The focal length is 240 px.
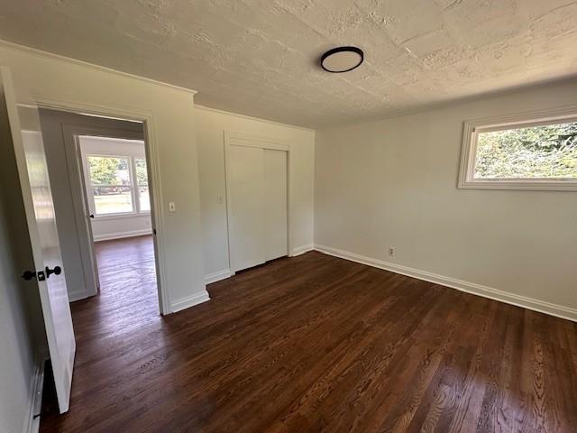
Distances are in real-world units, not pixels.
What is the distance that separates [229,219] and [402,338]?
259 cm

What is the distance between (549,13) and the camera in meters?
1.33

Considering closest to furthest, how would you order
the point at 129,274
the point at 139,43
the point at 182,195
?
the point at 139,43, the point at 182,195, the point at 129,274

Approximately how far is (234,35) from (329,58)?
68 cm

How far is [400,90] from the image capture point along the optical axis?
98.6 inches

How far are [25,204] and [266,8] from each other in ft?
5.51

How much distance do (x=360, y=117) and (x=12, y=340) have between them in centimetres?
415

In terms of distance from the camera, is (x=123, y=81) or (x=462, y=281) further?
(x=462, y=281)

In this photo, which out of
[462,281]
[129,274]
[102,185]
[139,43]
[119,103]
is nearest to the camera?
[139,43]

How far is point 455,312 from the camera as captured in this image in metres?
2.64

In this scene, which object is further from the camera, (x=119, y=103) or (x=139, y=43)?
(x=119, y=103)

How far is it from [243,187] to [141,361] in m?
2.46

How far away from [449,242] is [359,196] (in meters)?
1.47

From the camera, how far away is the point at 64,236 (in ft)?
9.27

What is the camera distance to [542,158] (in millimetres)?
2588

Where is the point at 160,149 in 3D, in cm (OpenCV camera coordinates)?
(-127, -67, 238)

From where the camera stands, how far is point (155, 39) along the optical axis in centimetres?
156

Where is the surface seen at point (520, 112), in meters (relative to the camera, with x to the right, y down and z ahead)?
(2.52, -1.13, 2.58)

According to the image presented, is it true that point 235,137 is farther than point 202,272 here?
Yes

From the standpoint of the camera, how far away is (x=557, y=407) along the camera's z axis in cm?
156

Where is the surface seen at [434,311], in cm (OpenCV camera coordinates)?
(162, 106, 266)

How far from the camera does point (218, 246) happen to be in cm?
347

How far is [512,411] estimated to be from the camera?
60.2 inches
